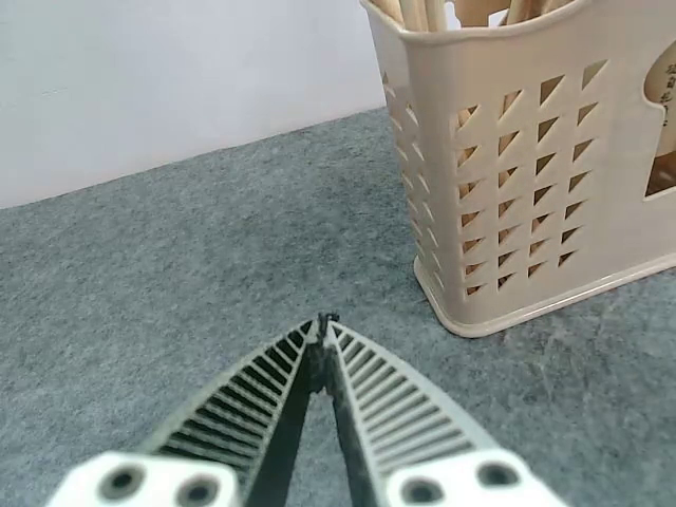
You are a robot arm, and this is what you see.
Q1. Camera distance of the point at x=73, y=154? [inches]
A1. 18.4

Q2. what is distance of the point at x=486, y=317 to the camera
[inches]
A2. 9.6

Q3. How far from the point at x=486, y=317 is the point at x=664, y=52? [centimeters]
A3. 13.5

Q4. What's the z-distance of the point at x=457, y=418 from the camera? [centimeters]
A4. 8.7

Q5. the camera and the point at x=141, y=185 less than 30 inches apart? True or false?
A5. True

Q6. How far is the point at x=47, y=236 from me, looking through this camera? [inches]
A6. 17.0

